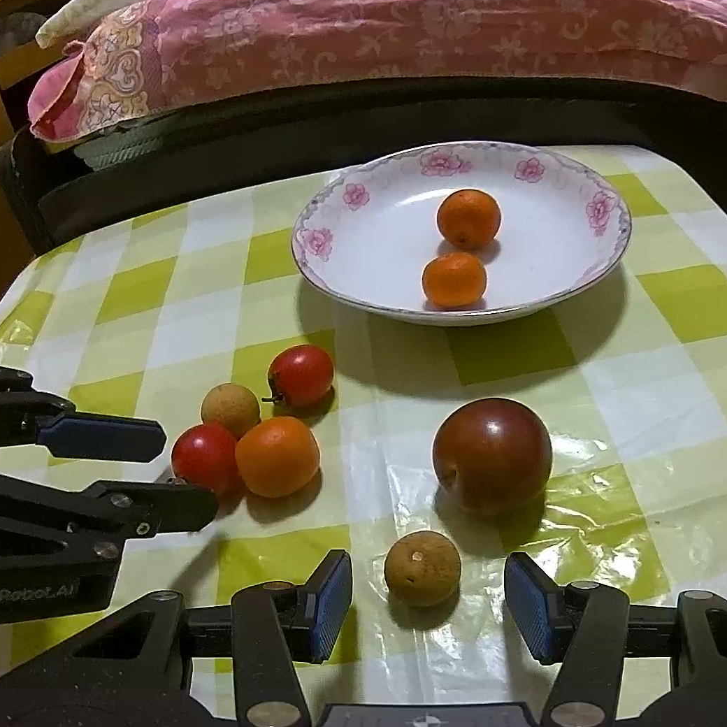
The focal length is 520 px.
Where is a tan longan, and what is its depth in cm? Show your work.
Pixel: (423, 567)
Endpoints: (383, 569), (461, 569)
Span in pixels = 461 - 383 = 78 px
Real span ≈ 2.5 cm
Depth = focal length · real span / span in pixels = 520 · 2.5 / 78 = 16.7 cm
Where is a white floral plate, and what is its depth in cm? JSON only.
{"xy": [356, 252], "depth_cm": 28.3}
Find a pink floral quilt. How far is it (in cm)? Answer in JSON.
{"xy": [461, 22], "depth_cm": 28.3}
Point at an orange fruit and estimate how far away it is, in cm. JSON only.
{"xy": [278, 454], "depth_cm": 19.2}
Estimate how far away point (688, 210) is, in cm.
29.4
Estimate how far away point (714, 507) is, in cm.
18.0
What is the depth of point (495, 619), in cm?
16.8
